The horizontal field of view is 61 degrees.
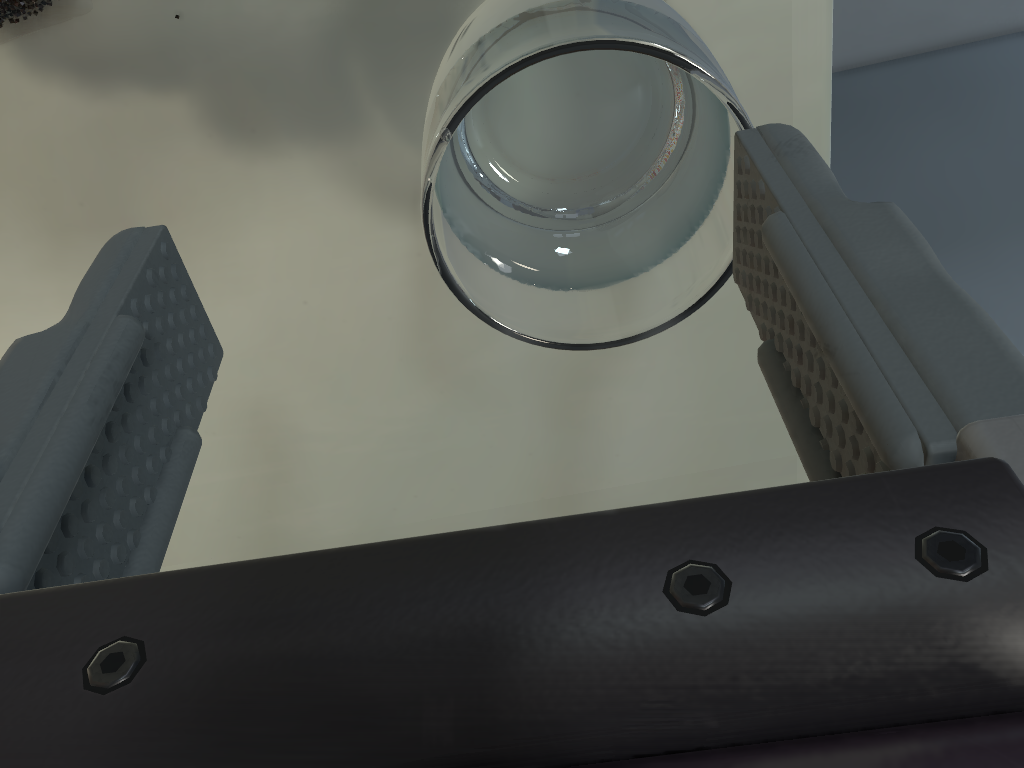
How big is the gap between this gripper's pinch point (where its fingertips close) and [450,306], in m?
0.134

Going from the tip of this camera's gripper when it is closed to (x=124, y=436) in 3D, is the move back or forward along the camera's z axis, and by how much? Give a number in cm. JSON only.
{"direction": "back", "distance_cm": 3.0}

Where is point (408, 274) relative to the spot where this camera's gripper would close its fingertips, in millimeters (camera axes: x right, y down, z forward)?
(-24, -11, 126)

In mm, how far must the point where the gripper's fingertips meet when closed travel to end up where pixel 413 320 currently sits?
139

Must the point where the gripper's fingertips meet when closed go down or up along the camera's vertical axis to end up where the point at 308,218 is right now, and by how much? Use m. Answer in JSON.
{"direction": "up", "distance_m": 0.027}

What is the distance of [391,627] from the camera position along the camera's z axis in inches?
2.49

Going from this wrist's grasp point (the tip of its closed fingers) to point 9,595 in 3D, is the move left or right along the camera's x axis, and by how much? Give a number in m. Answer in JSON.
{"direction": "left", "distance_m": 0.032}

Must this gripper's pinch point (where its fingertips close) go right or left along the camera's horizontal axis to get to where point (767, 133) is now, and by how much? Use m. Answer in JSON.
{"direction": "right", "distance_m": 0.049}

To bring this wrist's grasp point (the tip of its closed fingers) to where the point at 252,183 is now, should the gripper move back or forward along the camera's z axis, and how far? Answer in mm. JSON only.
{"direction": "forward", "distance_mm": 104}

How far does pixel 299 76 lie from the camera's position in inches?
9.33

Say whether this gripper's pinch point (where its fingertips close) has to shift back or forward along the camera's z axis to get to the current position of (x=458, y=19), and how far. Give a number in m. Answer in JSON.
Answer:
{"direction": "forward", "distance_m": 0.078}

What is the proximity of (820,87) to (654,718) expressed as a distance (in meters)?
0.230

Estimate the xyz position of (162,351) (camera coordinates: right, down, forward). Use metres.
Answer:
(-0.055, -0.005, 0.136)

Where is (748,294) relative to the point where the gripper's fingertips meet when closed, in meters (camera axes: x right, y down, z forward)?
(0.049, 0.008, -0.005)

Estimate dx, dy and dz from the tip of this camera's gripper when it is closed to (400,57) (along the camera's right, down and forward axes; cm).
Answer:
(-2.1, -6.5, 8.3)

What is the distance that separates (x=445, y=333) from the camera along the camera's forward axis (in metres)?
0.292

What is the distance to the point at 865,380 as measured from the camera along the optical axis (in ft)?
0.300

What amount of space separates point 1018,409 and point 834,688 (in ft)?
0.142

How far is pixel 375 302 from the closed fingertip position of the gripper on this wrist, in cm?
13.6

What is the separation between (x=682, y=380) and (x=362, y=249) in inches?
4.76
